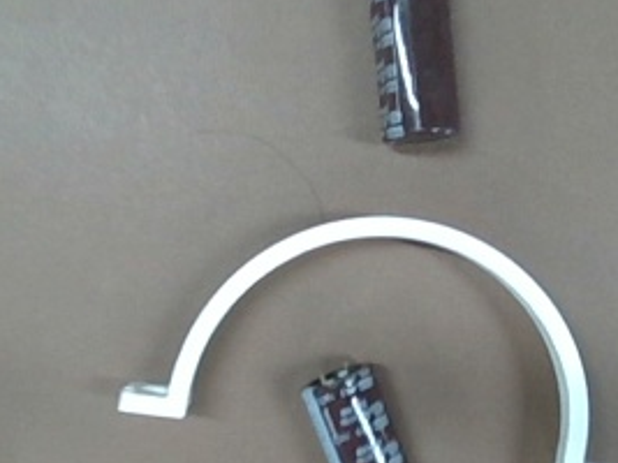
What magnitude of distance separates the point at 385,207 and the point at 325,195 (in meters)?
0.024

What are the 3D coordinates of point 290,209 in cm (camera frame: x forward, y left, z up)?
(36.1, 0.7, 0.8)

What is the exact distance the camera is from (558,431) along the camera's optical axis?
14.09 inches

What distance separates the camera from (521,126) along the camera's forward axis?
1.176 feet

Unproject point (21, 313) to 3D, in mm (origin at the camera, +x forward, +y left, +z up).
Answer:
(363, 116, -34)

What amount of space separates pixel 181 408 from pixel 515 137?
0.167m

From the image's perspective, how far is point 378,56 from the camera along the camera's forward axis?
13.60 inches

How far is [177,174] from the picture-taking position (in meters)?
0.361

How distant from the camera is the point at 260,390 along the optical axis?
361mm

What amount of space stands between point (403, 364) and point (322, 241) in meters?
0.061

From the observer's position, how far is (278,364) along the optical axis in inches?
14.21

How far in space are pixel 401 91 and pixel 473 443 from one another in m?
0.142

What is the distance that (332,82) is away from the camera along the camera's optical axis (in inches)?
14.18

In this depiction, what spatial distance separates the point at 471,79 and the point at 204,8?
0.106m

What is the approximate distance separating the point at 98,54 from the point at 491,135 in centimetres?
15.6

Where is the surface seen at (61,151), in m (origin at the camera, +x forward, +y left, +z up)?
(0.362, 0.097, 0.031)

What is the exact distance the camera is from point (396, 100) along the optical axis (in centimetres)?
33.6

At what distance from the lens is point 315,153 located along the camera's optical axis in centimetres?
36.0
